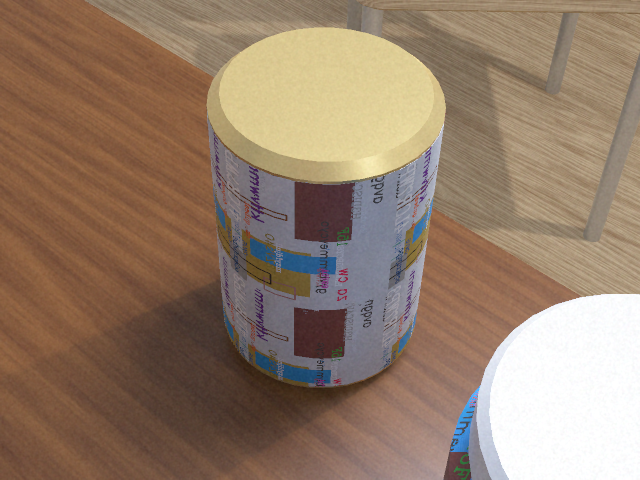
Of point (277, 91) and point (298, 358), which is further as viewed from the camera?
point (298, 358)

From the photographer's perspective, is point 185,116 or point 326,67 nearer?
point 326,67

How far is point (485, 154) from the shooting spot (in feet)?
5.638

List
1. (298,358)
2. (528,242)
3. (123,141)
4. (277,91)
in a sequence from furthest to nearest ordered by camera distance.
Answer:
(528,242), (123,141), (298,358), (277,91)

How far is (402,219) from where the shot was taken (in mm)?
302

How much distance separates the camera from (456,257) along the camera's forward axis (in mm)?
403

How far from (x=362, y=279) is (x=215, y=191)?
0.055 meters

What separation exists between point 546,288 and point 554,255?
1.197 metres

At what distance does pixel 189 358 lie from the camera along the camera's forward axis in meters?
0.366

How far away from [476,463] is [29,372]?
0.230 metres

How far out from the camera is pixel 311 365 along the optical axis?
0.343 meters

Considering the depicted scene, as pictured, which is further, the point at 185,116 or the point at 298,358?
the point at 185,116

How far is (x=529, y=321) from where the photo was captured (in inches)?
7.37

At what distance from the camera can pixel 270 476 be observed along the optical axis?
0.332 metres

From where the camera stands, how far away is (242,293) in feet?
1.090

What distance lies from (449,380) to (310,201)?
4.38 inches

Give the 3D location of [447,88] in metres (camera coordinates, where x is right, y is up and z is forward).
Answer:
(0.240, 0.285, 1.845)

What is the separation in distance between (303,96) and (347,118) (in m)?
0.017

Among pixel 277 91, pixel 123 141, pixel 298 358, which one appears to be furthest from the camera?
pixel 123 141

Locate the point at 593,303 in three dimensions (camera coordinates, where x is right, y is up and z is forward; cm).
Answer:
(5.3, -1.2, 18.9)

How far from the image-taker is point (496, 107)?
5.934ft

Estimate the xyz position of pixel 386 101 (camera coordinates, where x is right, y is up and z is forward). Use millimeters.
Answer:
(20, 42, 297)

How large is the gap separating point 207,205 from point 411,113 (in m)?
0.150
